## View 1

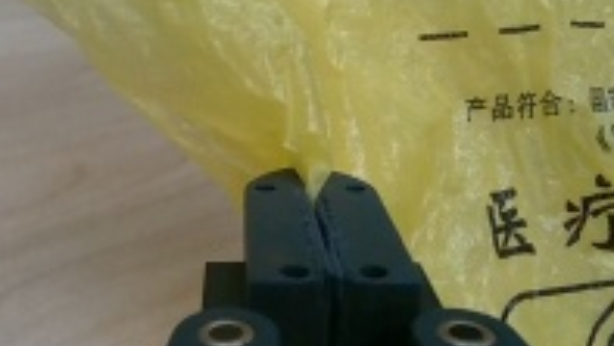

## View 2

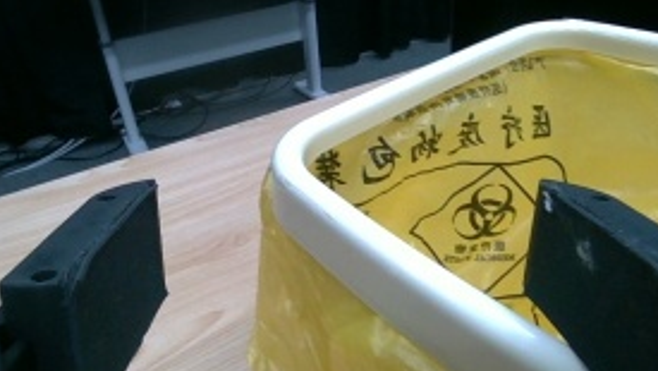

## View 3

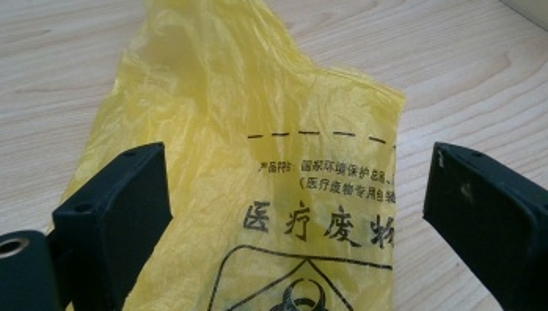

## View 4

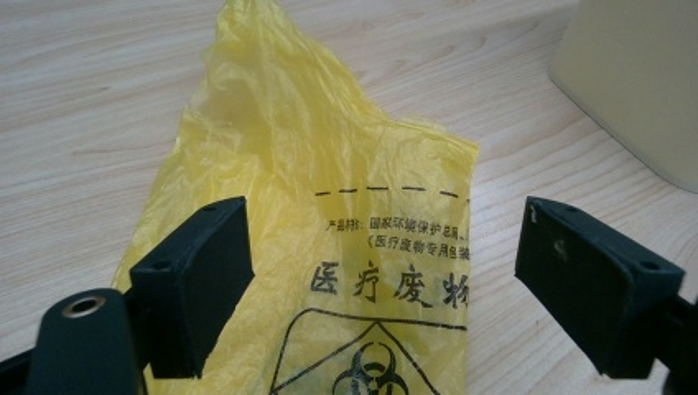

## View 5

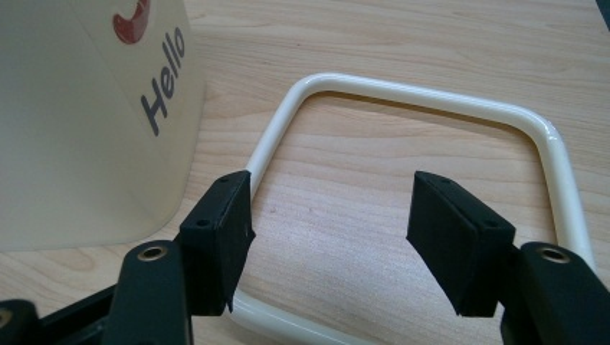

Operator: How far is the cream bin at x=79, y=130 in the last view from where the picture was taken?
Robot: 10.8 centimetres
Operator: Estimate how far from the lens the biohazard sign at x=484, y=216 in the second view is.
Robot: 22.1 centimetres
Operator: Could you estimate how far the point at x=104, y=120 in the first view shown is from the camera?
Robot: 26.3 centimetres
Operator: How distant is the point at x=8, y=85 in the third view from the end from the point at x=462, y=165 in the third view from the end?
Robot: 24.2 centimetres
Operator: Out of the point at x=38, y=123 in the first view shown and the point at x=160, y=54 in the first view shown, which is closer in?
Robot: the point at x=160, y=54 in the first view shown
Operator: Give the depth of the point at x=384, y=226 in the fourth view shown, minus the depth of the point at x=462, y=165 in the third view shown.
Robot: 6.6 centimetres
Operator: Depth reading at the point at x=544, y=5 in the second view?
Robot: 139.2 centimetres
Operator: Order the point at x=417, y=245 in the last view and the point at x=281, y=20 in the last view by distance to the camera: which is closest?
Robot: the point at x=417, y=245 in the last view
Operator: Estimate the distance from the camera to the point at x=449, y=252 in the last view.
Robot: 8.0 centimetres
